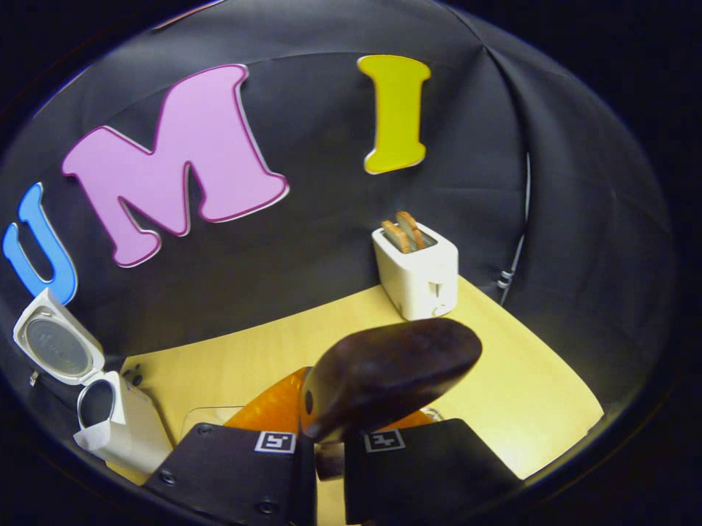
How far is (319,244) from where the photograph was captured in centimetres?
48.2

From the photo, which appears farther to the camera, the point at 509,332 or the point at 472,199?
the point at 472,199

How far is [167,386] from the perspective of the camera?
38.1cm

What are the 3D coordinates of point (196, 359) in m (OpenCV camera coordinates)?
(-0.401, 0.291, 0.472)

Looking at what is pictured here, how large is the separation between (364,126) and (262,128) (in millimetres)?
185

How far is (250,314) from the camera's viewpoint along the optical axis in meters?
0.524

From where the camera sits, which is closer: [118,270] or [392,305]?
[118,270]

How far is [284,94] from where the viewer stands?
26.9 centimetres

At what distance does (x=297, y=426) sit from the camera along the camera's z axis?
7.2cm

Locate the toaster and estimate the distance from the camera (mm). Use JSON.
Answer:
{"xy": [417, 274], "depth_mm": 415}

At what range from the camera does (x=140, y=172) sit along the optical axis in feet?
0.736

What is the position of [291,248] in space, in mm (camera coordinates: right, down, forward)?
(-119, -33, 459)

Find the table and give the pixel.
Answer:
(530,409)

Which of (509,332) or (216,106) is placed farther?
(509,332)

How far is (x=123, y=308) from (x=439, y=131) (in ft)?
2.882

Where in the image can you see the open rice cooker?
(124, 431)

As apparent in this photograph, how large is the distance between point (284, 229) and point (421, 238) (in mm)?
283

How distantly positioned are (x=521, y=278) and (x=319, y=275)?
2.013ft

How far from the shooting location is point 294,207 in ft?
1.334

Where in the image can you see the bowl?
[391, 372]

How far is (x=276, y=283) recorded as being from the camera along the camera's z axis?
49.6cm
